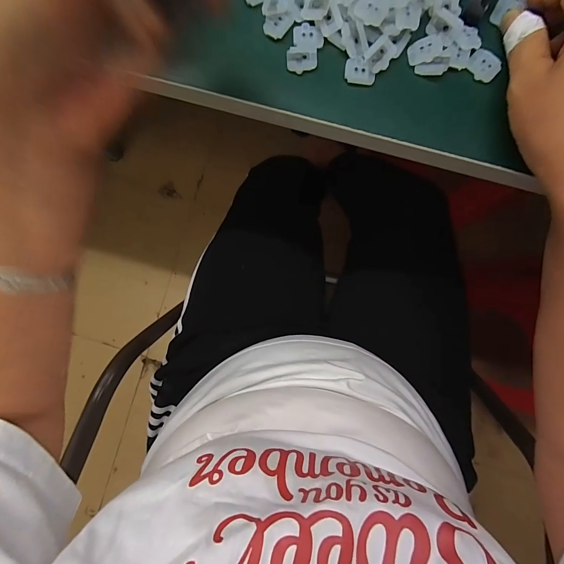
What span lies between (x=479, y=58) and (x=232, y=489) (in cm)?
33.9

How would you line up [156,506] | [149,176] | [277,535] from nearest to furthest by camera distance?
[277,535], [156,506], [149,176]

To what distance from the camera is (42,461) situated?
0.659 ft

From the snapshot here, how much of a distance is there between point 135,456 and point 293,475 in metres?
0.269

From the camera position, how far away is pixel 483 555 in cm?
18.8

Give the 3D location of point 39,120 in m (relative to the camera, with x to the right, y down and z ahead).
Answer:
(-0.100, -0.067, 0.130)

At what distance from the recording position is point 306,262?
501 millimetres

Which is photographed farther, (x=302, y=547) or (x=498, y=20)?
(x=498, y=20)

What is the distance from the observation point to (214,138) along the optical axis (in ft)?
3.113

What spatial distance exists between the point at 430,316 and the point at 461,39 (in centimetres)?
39.5

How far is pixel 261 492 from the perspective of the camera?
20.2cm

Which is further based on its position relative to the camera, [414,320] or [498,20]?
[414,320]

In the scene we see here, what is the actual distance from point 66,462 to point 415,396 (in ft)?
1.297

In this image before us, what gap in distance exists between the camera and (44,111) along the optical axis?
0.128 m

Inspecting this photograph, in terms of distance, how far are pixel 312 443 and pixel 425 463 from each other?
11.6 cm

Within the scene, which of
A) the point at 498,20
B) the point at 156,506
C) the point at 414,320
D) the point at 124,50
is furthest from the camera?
the point at 414,320

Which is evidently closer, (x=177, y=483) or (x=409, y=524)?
(x=409, y=524)

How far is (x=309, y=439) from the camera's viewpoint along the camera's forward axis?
27.5cm

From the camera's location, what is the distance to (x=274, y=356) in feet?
1.244

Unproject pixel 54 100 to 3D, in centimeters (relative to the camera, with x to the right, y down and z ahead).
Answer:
(-9.4, -7.5, 12.9)

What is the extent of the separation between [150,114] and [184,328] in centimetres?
81.4

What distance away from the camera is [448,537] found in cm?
19.2

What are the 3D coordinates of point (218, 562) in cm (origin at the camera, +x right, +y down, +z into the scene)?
(-3.2, 14.1, 15.8)
